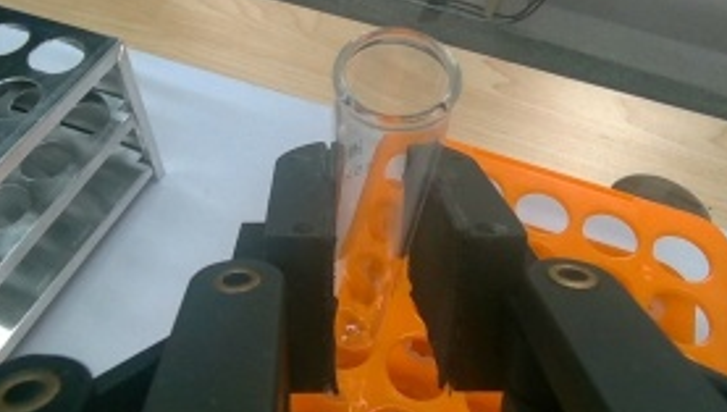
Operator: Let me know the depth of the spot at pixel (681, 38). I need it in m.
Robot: 1.527 meters
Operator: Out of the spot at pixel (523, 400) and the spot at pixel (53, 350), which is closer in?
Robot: the spot at pixel (523, 400)
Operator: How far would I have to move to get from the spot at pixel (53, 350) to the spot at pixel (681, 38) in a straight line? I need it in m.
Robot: 1.697 meters
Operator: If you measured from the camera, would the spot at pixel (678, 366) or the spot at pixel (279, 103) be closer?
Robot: the spot at pixel (678, 366)
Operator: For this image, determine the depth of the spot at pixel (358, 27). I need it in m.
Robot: 0.362 meters
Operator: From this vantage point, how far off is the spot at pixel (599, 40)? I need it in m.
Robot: 1.490 meters
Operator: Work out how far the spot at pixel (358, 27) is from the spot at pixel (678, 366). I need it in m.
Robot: 0.331 meters
